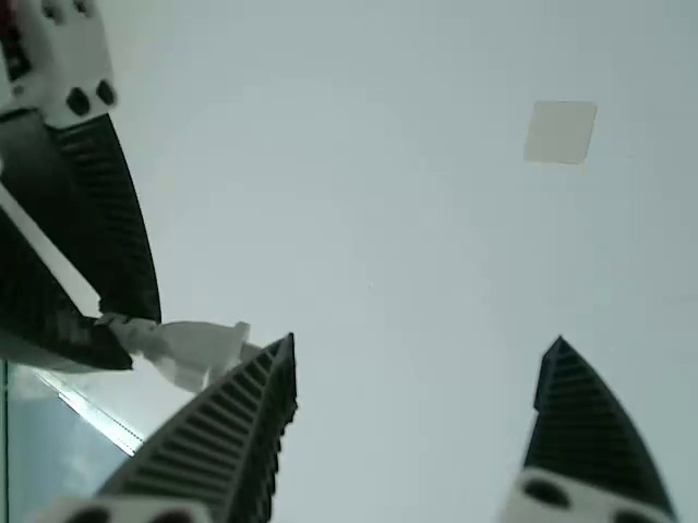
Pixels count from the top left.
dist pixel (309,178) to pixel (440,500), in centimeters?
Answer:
40.1
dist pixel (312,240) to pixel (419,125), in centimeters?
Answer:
19.3
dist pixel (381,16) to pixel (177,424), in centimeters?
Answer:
52.4
